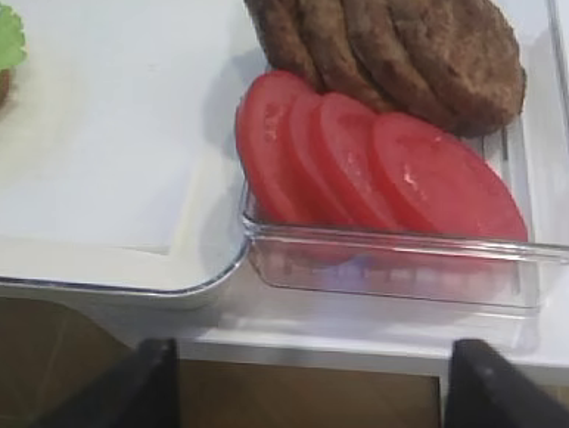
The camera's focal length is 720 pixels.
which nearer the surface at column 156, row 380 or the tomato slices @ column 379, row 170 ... surface at column 156, row 380
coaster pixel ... Can't see any coaster
